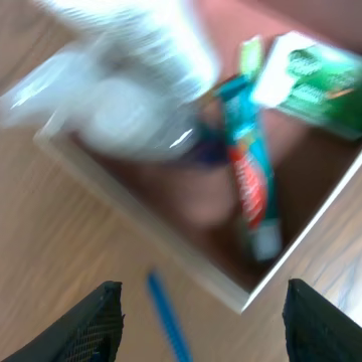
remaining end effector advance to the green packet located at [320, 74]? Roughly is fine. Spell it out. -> eighteen centimetres
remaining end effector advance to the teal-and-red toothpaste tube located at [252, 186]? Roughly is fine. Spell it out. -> sixteen centimetres
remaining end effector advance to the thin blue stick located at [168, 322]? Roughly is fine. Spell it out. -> fourteen centimetres
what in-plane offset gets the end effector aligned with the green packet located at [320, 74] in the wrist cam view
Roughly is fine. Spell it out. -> right nine centimetres, then up four centimetres
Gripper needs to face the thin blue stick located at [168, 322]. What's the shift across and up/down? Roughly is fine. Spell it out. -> left two centimetres, then down seventeen centimetres
